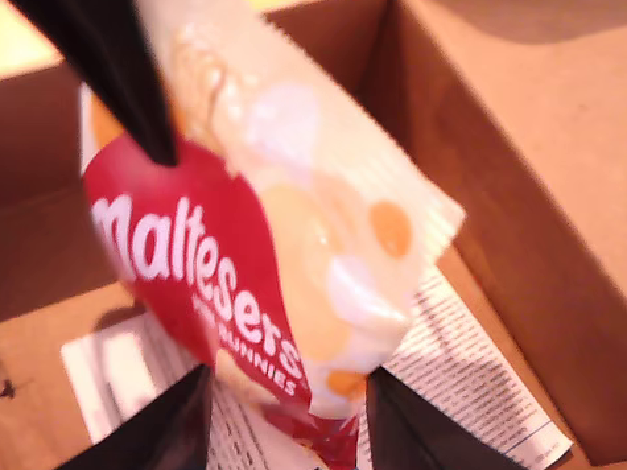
Query: In terms of distance to the camera, which is greater: pixel [273, 60] or pixel [523, 350]?
Result: Pixel [523, 350].
Query: Give me the depth of pixel [467, 215]. (in inches)
Result: 9.8 inches.
Query: What is the depth value of pixel [543, 144]? (in inches)
Result: 8.4 inches.
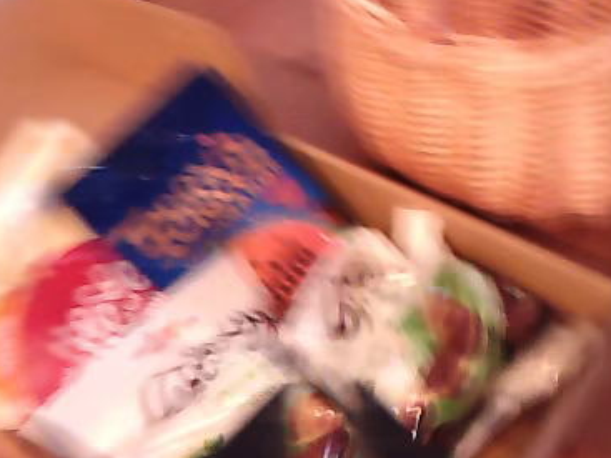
Query: In terms of distance to the camera, which is greater: pixel [435, 179] or pixel [182, 262]?
Result: Pixel [435, 179].
Query: Give me the depth of pixel [47, 440]. (in inches)
Result: 12.1 inches.
Query: What is the depth value of pixel [277, 282]? (in inches)
Result: 14.3 inches.
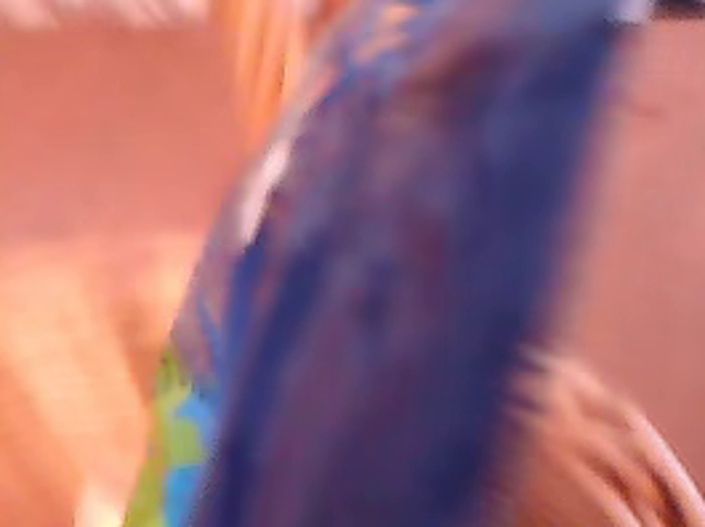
Query: In terms of distance to the camera, which is greater: pixel [152, 137] or pixel [121, 272]?
Result: Pixel [152, 137].
Query: Give me the depth of pixel [195, 224]. (in inches)
Result: 19.1 inches.
Query: What is the depth value of pixel [618, 198]? (in inches)
Result: 18.1 inches.
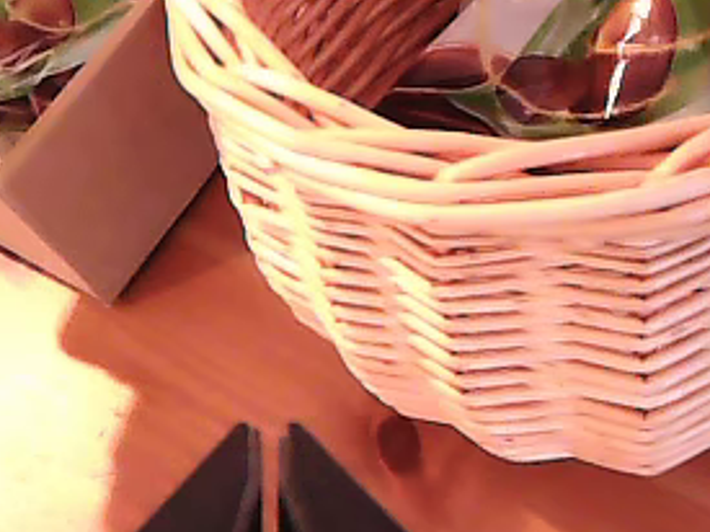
Query: In terms of distance to the camera, which is greater: pixel [34, 47] or pixel [484, 277]?
Result: Pixel [34, 47].
Query: Give me the depth of pixel [249, 476]. (in inches)
Result: 4.5 inches.
Query: What is the depth value of pixel [60, 471]? (in inches)
Result: 13.0 inches.
